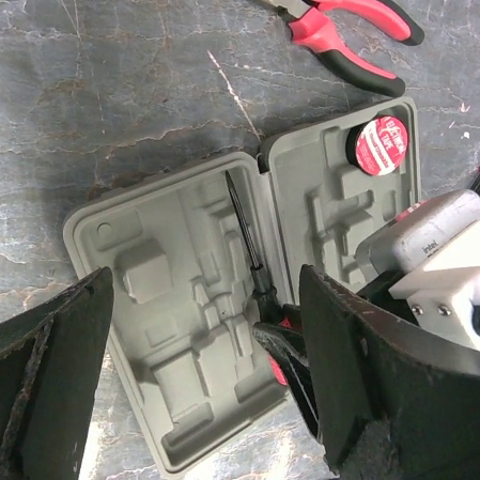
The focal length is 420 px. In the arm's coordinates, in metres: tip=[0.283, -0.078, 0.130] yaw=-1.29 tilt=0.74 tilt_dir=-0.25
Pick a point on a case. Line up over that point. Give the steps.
Case: at (198, 378)
Where the gripper would land: (124, 215)
Offset right in the picture ≈ 0.049 m
Offset up in the picture ≈ -0.131 m
Picture right, in the arm's axes = (cos(yaw), sin(yaw)) = (cos(-1.29), sin(-1.29)) = (0.277, -0.961)
Picture up, in the arm's axes = (-sin(yaw), cos(yaw)) = (0.961, 0.277)
Move = offset right * picture right + offset up * picture up = 0.049 * (0.277, -0.961) + (-0.131) * (0.961, 0.277) = (-0.112, -0.083) m
Target = tip + move = (0.283, -0.078) + (-0.112, -0.083) = (0.171, -0.161) m
Distance to move = sqrt((-0.112)^2 + (-0.083)^2) = 0.139 m
Already lined up (within 0.02 m)? 0.139 >= 0.02, so no
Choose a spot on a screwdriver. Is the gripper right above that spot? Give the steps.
Screwdriver: at (264, 290)
Where the gripper would land: (124, 215)
Offset right in the picture ≈ 0.092 m
Offset up in the picture ≈ -0.060 m
Picture right, in the arm's axes = (cos(yaw), sin(yaw)) = (cos(-1.29), sin(-1.29)) = (0.277, -0.961)
Picture up, in the arm's axes = (-sin(yaw), cos(yaw)) = (0.961, 0.277)
Move = offset right * picture right + offset up * picture up = 0.092 * (0.277, -0.961) + (-0.060) * (0.961, 0.277) = (-0.032, -0.105) m
Target = tip + move = (0.283, -0.078) + (-0.032, -0.105) = (0.251, -0.183) m
Distance to move = sqrt((-0.032)^2 + (-0.105)^2) = 0.110 m
Lined up (within 0.02 m)? 0.110 >= 0.02, so no
